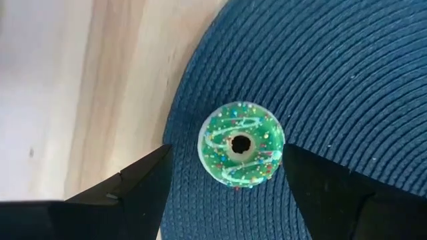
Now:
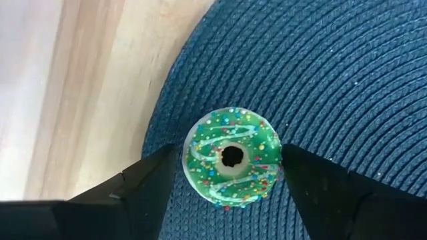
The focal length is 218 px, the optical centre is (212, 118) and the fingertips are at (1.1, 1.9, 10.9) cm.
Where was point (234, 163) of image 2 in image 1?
[242, 150]
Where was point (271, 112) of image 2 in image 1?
[275, 104]
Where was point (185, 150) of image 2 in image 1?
[200, 139]
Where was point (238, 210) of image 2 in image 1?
[246, 191]
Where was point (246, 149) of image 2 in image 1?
[253, 137]
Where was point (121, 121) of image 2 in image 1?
[143, 116]
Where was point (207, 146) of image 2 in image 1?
[219, 135]
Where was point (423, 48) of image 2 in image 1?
[418, 42]
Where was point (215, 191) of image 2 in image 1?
[226, 174]
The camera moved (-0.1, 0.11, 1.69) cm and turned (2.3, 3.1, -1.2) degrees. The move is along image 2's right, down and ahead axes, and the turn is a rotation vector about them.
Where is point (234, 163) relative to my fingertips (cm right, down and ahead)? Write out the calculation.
Same point in image 1: (242, 150)
Lens distortion: small
Corrected for the turn = (242, 150) rotated by (-2.3, -3.1, 1.2) degrees = (229, 159)
Parallax in x = 229 − 234 = -5 px, too small to triangulate
Depth ≈ 10.7 cm
Right of the camera = (x − centre x) × depth / focal length = (234 − 212) × 10.7 / 218 = 1.1 cm
Down from the camera = (y − centre y) × depth / focal length = (163 − 118) × 10.7 / 218 = 2.2 cm
Offset = (right, down, depth) − fingertips = (1.1, 2.2, 10.7) − (1.1, 1.9, 10.9) = (0.0, 0.3, -0.2) cm
Would the fingertips close on that exact spot? yes
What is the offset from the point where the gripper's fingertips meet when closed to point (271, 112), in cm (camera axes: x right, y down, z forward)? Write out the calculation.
Same point in image 1: (275, 104)
Lens distortion: small
Corrected for the turn = (275, 104) rotated by (-2.3, -3.1, 1.2) degrees = (262, 114)
Parallax in x = 262 − 271 = -9 px, too small to triangulate
Depth ≈ 11.9 cm
Right of the camera = (x − centre x) × depth / focal length = (271 − 212) × 11.9 / 218 = 3.2 cm
Down from the camera = (y − centre y) × depth / focal length = (112 − 118) × 11.9 / 218 = -0.3 cm
Offset = (right, down, depth) − fingertips = (3.2, -0.3, 11.9) − (1.1, 1.9, 10.9) = (2.1, -2.2, 1.0) cm
Would the fingertips close on that exact spot? no
